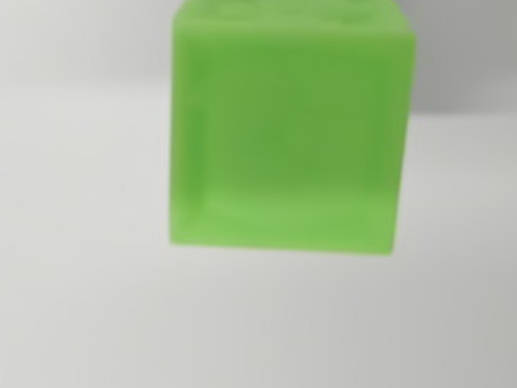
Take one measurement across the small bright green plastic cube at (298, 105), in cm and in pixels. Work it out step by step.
True span: about 5.2 cm
Edge pixels: (174, 99), (409, 111)
Apparent span = sqrt((409 - 174)^2 + (111 - 99)^2) = 235 px
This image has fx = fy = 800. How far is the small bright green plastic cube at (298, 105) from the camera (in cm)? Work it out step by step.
Depth = focal length * true span / apparent span = 800 * 5.2 / 235 = 17.7 cm
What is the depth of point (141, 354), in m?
0.32
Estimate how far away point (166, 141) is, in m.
0.29
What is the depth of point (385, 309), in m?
0.31
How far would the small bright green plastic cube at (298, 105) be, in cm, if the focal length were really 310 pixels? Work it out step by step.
Depth = focal length * true span / apparent span = 310 * 5.2 / 235 = 6.9 cm
